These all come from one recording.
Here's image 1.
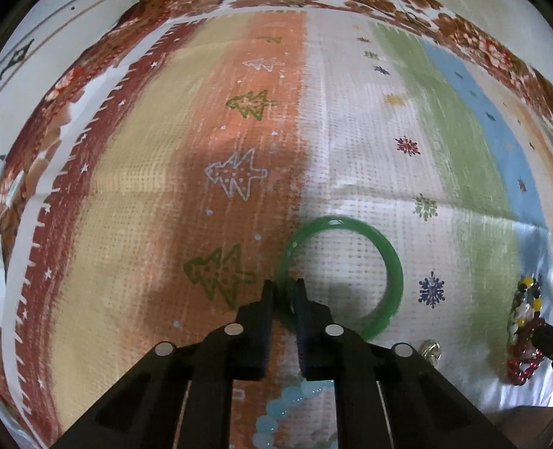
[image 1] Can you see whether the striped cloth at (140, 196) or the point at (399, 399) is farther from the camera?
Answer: striped cloth at (140, 196)
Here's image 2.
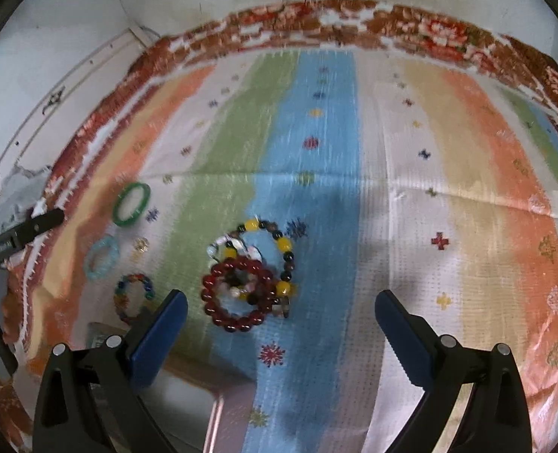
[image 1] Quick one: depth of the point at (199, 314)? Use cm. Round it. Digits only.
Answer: 11
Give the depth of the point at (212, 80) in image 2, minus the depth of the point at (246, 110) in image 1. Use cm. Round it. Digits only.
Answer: 28
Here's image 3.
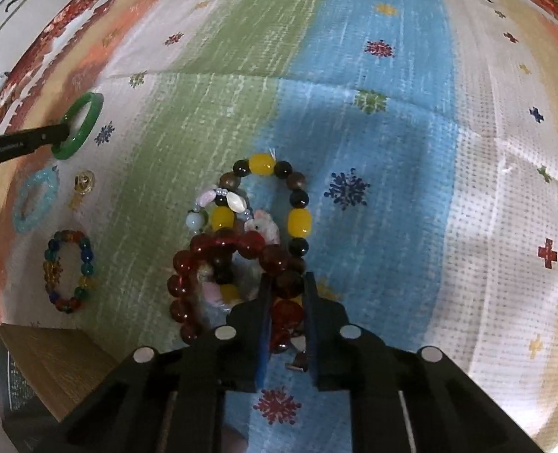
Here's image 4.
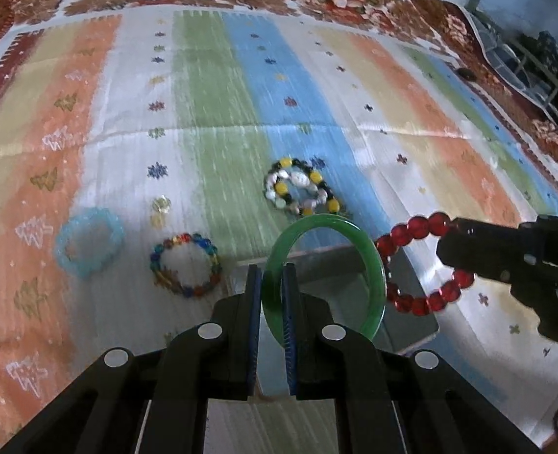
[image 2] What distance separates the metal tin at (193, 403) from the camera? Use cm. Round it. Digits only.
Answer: 10
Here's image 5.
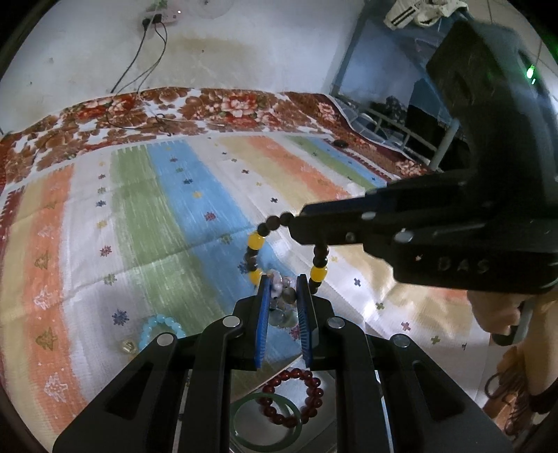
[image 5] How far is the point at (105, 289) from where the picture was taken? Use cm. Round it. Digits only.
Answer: 20
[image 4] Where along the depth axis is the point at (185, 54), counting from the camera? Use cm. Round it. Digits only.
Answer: 43
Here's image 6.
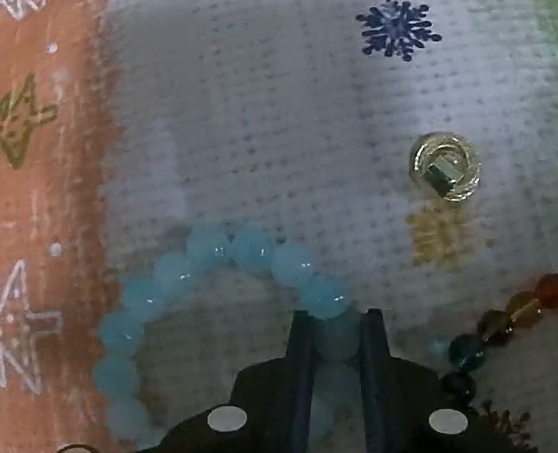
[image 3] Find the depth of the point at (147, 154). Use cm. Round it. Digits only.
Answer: 16
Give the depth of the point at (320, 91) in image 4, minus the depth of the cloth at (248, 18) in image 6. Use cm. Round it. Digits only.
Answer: 32
